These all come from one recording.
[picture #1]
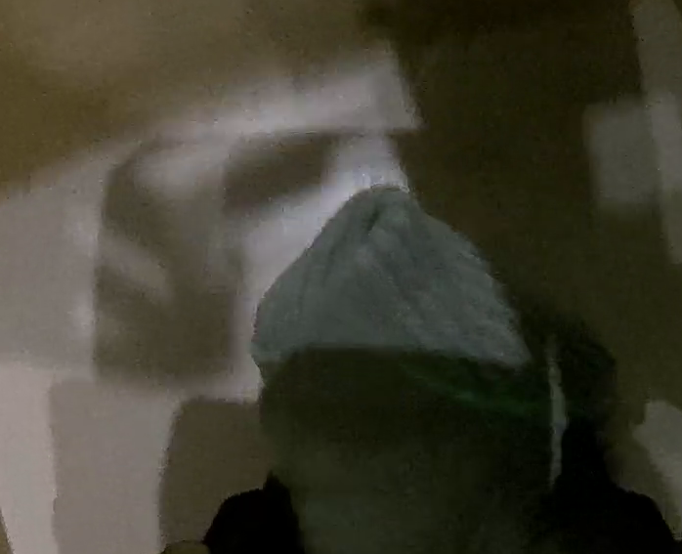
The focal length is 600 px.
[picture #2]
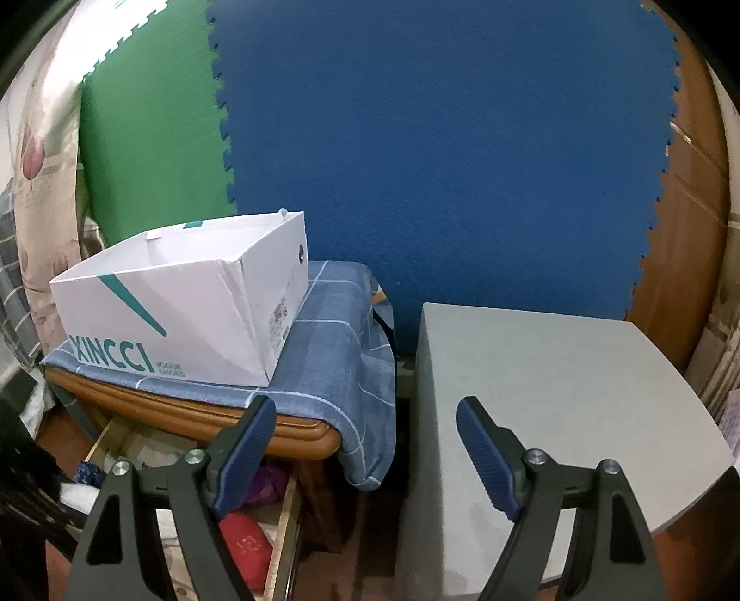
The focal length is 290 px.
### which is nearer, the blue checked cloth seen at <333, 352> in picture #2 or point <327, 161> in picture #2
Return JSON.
{"result": "blue checked cloth seen at <333, 352> in picture #2"}

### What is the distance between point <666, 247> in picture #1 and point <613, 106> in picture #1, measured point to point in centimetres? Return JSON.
{"result_cm": 4.0}

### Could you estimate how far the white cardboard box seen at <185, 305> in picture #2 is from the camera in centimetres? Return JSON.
{"result_cm": 18.6}

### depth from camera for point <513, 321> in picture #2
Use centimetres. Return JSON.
{"result_cm": 39.7}

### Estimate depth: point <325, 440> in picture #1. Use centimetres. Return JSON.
{"result_cm": 9.9}

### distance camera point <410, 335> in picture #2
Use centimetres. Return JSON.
{"result_cm": 62.7}

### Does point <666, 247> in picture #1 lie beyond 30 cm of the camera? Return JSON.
{"result": false}

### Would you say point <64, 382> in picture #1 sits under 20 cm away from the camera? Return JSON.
{"result": true}

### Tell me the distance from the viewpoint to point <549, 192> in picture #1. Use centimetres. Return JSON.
{"result_cm": 13.9}

